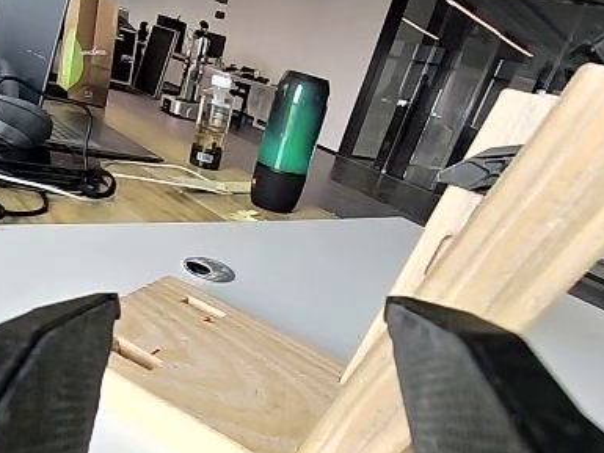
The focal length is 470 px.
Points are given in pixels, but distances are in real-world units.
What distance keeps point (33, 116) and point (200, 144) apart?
1.151 ft

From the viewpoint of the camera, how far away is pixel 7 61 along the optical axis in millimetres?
785

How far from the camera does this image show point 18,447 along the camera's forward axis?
0.055m

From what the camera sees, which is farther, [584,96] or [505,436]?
[584,96]

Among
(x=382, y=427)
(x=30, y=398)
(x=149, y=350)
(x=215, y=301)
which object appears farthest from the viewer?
(x=215, y=301)

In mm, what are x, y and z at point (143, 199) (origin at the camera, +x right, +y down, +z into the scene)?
(-229, -39, 681)

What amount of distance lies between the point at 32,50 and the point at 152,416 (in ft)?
2.360

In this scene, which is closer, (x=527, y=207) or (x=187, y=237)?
(x=527, y=207)

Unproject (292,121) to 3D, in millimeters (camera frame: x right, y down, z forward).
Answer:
(-17, -164, 790)

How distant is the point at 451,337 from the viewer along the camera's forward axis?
7.5 centimetres

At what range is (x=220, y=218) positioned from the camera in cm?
71.6

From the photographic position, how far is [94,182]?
2.131ft

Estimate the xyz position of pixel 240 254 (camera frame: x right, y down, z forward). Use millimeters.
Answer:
(-75, 34, 577)

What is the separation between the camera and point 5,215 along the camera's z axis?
0.478m

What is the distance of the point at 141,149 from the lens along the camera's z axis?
0.936 metres

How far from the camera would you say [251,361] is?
311 mm

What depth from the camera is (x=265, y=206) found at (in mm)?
824

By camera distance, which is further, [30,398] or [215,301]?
[215,301]

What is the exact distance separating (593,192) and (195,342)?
23.7cm

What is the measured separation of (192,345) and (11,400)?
259 millimetres

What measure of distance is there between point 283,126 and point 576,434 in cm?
76.0

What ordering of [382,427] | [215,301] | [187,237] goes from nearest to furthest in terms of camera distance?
[382,427], [215,301], [187,237]

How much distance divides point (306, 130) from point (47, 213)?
42.6cm
